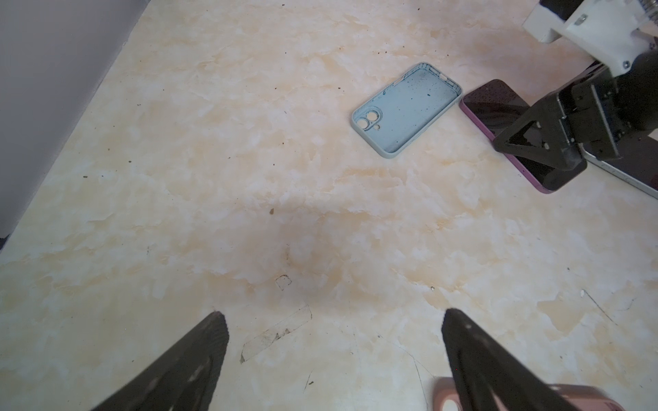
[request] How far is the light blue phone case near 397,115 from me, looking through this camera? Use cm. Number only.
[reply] 29
